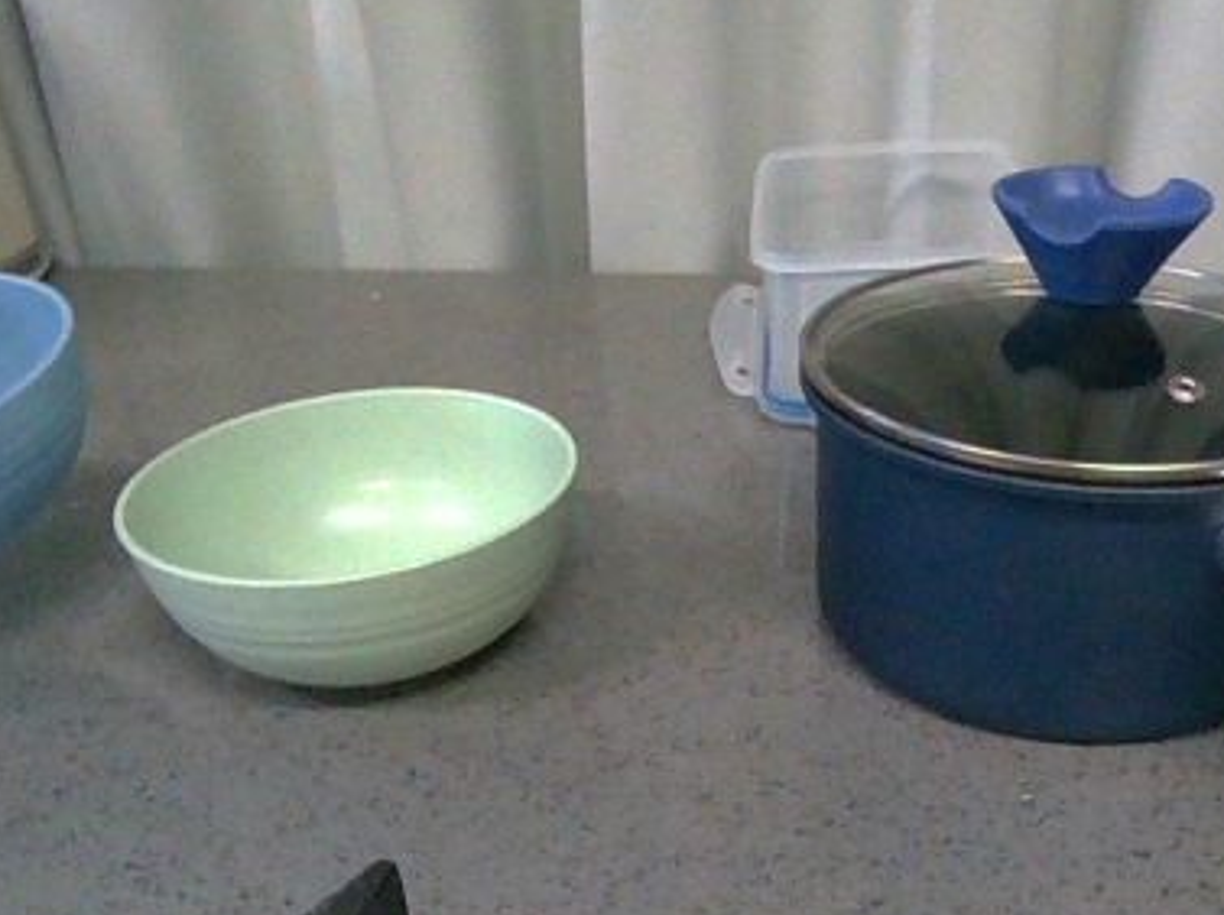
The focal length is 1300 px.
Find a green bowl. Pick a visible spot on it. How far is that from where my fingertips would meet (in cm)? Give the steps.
Where the fingertips would meet: at (908, 900), depth ≈ 10.0 cm
Green bowl: at (362, 536), depth ≈ 44.4 cm
Ahead = object depth - fingertip depth = 44.4 - 10.0 = 34.4 cm
Right of the fingertips ≈ -16.1 cm
Down from the fingertips ≈ -4.8 cm
Total distance = √(ahead² + right² + down²) = √(34.4² + (-16.1)² + (-4.8)²) = 38.3 cm
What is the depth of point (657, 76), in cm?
69.6
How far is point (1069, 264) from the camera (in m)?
0.351
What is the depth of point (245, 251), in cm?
77.8
